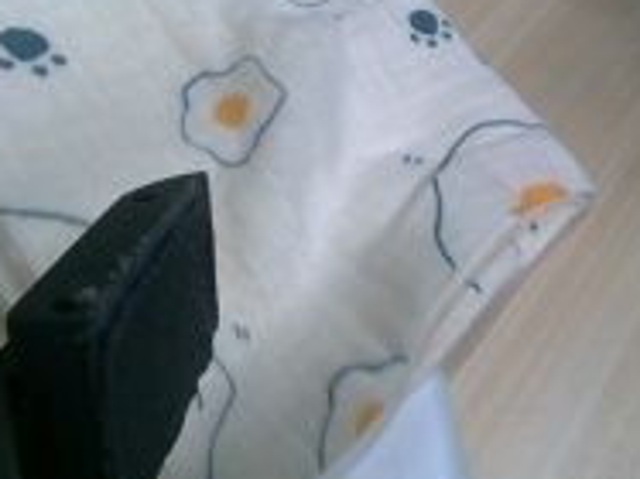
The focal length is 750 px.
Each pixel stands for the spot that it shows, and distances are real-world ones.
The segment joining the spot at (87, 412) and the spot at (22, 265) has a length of 9.1 centimetres.
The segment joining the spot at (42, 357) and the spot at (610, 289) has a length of 18.3 centimetres.
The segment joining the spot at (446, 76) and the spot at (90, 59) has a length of 10.0 centimetres.
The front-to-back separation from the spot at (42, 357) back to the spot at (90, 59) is 11.5 centimetres.
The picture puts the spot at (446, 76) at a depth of 21.9 centimetres.
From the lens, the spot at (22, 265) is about 15.3 centimetres away.
